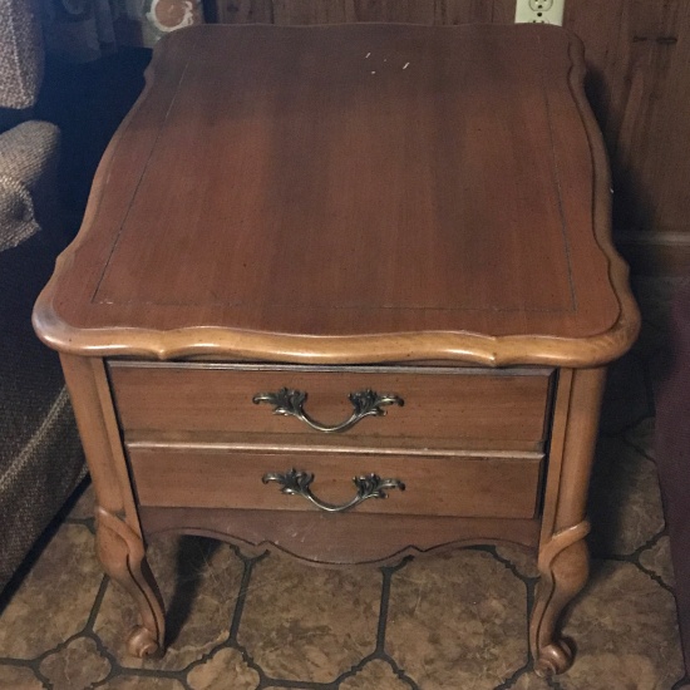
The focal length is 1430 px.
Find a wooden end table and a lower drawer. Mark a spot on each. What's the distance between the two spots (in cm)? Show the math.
Wooden end table: pixel (345, 301), depth: about 134.7 cm
Lower drawer: pixel (335, 482), depth: about 144.5 cm
Difference in the image plane: about 18.0 cm
Depth difference = 144.5 - 134.7 = 9.8 cm
Distance = sqrt(difference in the image plane^2 + depth difference^2) = sqrt(18.0^2 + 9.8^2) = 20.5 cm
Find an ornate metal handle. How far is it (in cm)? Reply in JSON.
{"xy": [299, 399], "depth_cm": 135.8}
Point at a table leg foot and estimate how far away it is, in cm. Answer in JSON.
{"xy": [132, 581], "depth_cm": 155.4}
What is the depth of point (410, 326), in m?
1.317
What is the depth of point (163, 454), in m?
1.431
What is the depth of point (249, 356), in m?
1.316
